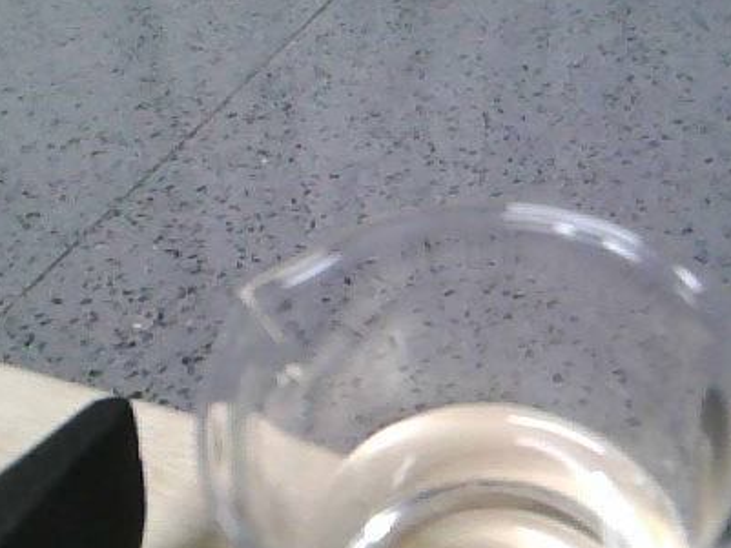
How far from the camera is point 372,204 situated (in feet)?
0.751

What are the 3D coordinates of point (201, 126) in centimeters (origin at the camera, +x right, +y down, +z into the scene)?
(-4.8, -4.4, 26.7)

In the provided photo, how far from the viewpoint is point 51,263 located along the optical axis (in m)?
0.223

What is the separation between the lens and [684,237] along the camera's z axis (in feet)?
0.680

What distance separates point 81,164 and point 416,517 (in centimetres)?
16.2

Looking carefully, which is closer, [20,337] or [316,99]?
[20,337]

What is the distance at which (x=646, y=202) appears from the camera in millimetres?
218

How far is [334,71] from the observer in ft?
0.935

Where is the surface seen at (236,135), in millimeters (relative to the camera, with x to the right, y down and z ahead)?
(-37, -40, 260)

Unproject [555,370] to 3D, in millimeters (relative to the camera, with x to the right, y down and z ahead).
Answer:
(37, 19, 176)

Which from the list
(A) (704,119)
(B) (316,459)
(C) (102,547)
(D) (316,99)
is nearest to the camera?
(C) (102,547)

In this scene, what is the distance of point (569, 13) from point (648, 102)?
0.065 metres

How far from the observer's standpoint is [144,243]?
0.740 feet

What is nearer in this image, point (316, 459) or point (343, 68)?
point (316, 459)

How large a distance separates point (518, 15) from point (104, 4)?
0.155 meters

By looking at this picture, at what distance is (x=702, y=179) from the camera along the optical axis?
0.223 meters

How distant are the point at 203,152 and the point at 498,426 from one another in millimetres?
145

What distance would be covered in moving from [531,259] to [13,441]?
100 millimetres

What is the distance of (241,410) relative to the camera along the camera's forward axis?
0.404 ft

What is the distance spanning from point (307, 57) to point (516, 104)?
3.00 inches

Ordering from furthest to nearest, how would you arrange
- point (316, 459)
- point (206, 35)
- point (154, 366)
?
1. point (206, 35)
2. point (154, 366)
3. point (316, 459)

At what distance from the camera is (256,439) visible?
0.405 ft
